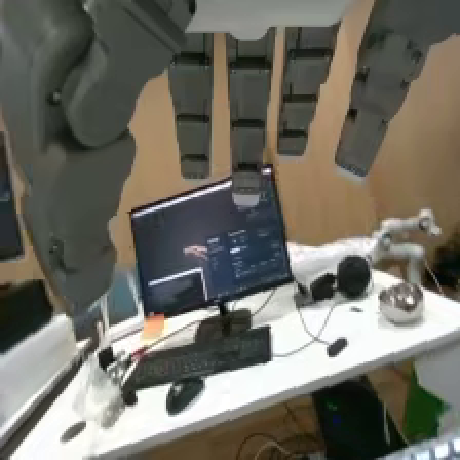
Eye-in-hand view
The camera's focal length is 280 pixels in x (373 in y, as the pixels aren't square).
Q: Distance from the tilted monitor at [214, 247] to the shiny round bowl at [401, 302]? A rough figure will do.
A: 595 millimeters
Q: Let me know the length of the tilted monitor at [214, 247]. A rough figure will do.
A: 536 millimeters
Q: Camera-to-shiny round bowl at [401, 302] range? A rough figure will do.
A: 755 millimeters
Q: The tilted monitor at [214, 247] or the keyboard at [198, 360], farther from camera?
A: the tilted monitor
